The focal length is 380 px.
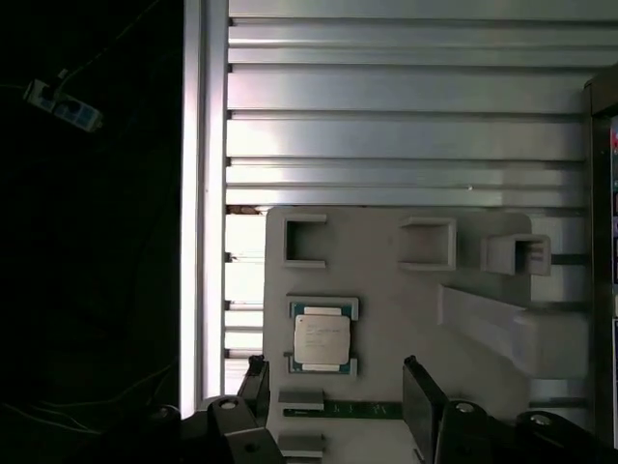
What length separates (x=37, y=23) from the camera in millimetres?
1136

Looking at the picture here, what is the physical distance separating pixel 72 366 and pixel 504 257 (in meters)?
1.263

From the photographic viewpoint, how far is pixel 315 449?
28.5cm

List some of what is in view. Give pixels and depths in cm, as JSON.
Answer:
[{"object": "cpu", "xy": [322, 338], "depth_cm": 29.5}, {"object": "slanted bar", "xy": [501, 324], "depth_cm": 20.1}]

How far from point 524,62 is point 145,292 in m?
1.094

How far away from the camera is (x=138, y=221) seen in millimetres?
1132

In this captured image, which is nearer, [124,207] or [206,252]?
[206,252]

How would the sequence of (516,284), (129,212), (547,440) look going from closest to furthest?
(547,440) < (516,284) < (129,212)

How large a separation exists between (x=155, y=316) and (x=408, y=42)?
3.445 ft

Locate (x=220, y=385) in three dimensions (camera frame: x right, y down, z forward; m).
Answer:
(-0.072, 0.121, 0.316)

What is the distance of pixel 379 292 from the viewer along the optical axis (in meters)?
0.309

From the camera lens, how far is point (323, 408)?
0.957 ft

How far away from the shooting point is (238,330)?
0.317m

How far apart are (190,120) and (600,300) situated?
36.0 cm

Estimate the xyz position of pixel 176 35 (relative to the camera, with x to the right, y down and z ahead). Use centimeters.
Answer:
(-39.1, -60.9, 113.2)

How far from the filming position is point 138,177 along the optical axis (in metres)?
1.131

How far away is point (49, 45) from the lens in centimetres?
113.4

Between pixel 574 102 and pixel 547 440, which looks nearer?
pixel 547 440
